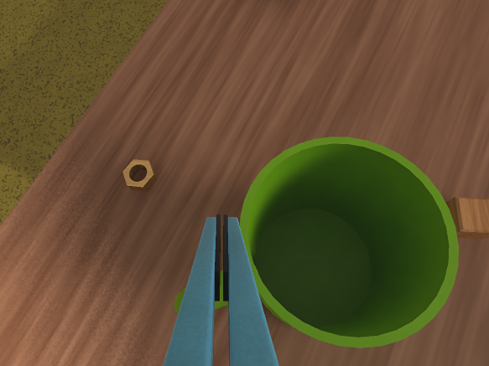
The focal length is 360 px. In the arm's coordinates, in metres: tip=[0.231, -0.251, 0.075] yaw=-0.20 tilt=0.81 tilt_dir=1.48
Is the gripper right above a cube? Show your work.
Cube: at (470, 217)
Where the gripper would land if lowered vertically: (242, 268)
Error right in the image ≈ 0.127 m
Error up in the image ≈ 0.025 m
Image right, in the arm's axes = (cos(yaw), sin(yaw)) = (cos(-0.20), sin(-0.20)) = (0.980, -0.199)
Image up, in the arm's axes = (-sin(yaw), cos(yaw)) = (0.199, 0.980)
Move = error right × image right + error up × image up = 0.127 × (0.980, -0.199) + 0.025 × (0.199, 0.980) = (0.129, -0.001) m
Goal = tip + move = (0.231, -0.251) + (0.129, -0.001) = (0.360, -0.252) m
Distance to move = √(0.129² + (-0.001)²) = 0.129 m
Lined up (within 0.02 m)? 0.129 ≥ 0.02, so no
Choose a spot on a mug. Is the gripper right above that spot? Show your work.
Mug: at (348, 242)
Where the gripper would land if lowered vertically: (242, 268)
Error right in the image ≈ 0.063 m
Error up in the image ≈ 0.015 m
Image right, in the arm's axes = (cos(yaw), sin(yaw)) = (cos(-0.20), sin(-0.20)) = (0.980, -0.199)
Image up, in the arm's axes = (-sin(yaw), cos(yaw)) = (0.199, 0.980)
Move = error right × image right + error up × image up = 0.063 × (0.980, -0.199) + 0.015 × (0.199, 0.980) = (0.065, 0.002) m
Goal = tip + move = (0.231, -0.251) + (0.065, 0.002) = (0.296, -0.249) m
Distance to move = √(0.065² + 0.002²) = 0.065 m
Lined up (within 0.02 m)? 0.065 ≥ 0.02, so no
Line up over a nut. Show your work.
Nut: at (136, 168)
Where the gripper would land if lowered vertically: (242, 268)
Error right in the image ≈ -0.074 m
Error up in the image ≈ 0.067 m
Image right, in the arm's axes = (cos(yaw), sin(yaw)) = (cos(-0.20), sin(-0.20)) = (0.980, -0.199)
Image up, in the arm's axes = (-sin(yaw), cos(yaw)) = (0.199, 0.980)
Move = error right × image right + error up × image up = -0.074 × (0.980, -0.199) + 0.067 × (0.199, 0.980) = (-0.059, 0.080) m
Goal = tip + move = (0.231, -0.251) + (-0.059, 0.080) = (0.172, -0.171) m
Distance to move = √((-0.059)² + 0.080²) = 0.099 m
Lined up before the move (within 0.02 m)? 0.099 ≥ 0.02, so no
